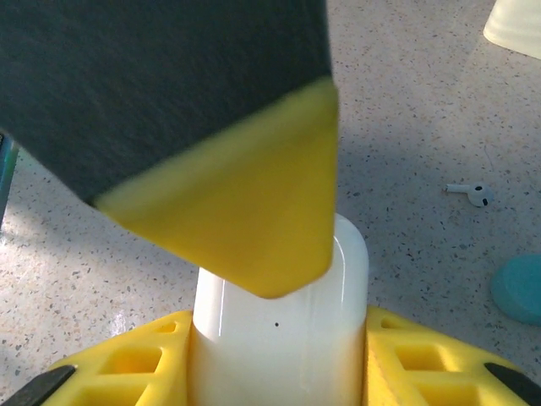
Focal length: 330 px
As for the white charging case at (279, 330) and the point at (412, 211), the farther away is the point at (412, 211).
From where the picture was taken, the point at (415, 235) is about 245 mm away.
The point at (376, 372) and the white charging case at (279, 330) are 23 mm apart.
